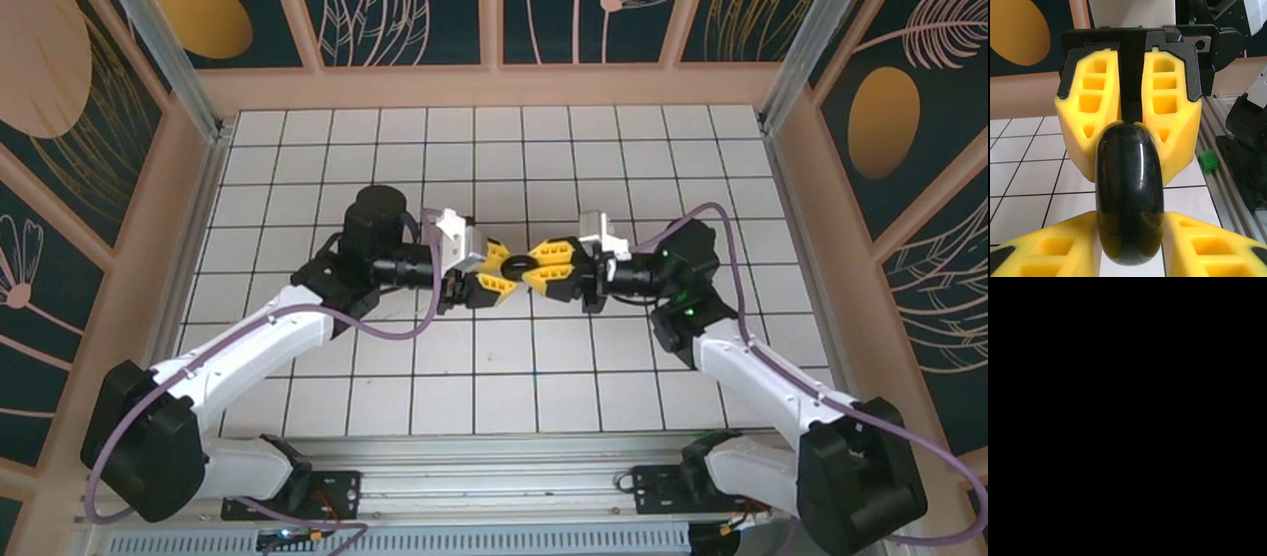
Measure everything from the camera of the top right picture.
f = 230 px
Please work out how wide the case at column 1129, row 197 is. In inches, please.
about 0.8 inches
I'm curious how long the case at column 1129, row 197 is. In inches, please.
about 1.7 inches
